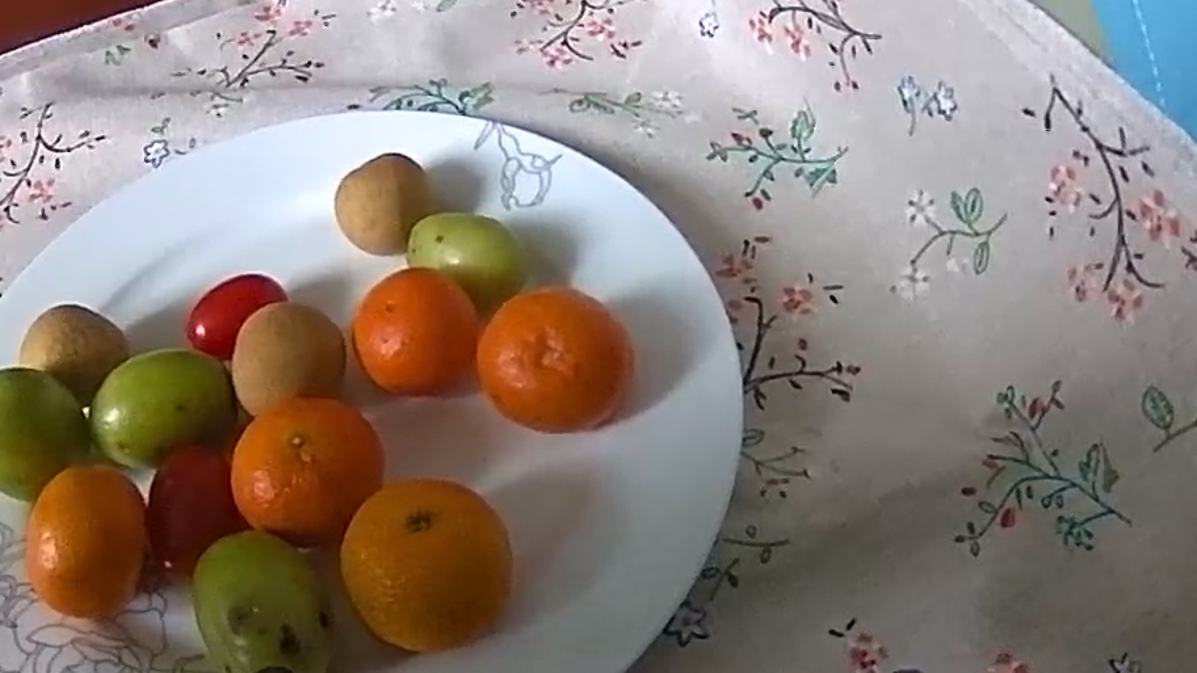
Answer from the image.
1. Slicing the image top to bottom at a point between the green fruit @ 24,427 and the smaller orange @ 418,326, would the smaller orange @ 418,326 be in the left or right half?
Right
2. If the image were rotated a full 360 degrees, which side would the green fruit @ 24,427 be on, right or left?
Left
